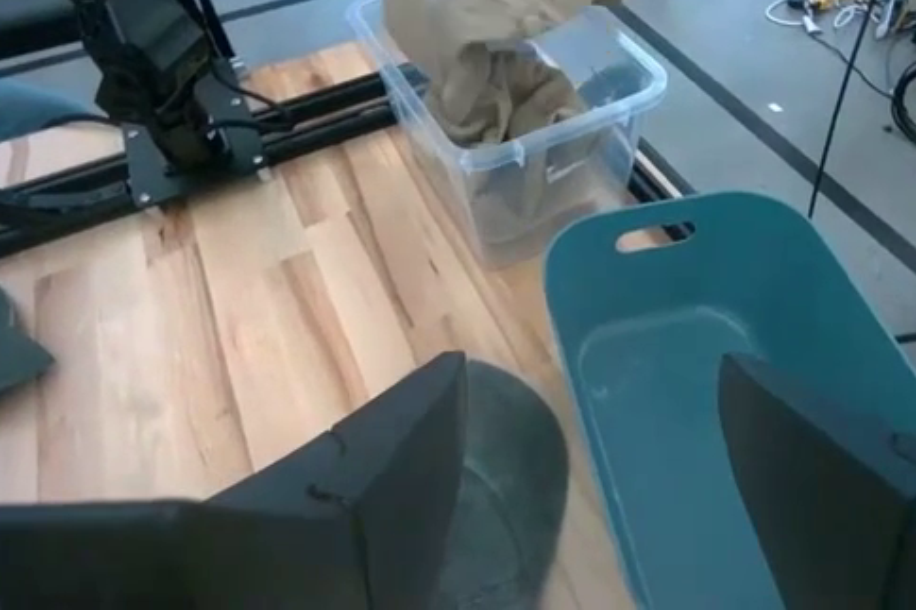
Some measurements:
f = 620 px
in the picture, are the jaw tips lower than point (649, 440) No.
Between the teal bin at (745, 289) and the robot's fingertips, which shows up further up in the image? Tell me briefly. In the image, the teal bin at (745, 289) appears further up.
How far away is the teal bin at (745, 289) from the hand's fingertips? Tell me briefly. Roughly 39.6 cm.
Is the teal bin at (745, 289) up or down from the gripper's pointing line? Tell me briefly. Go down.
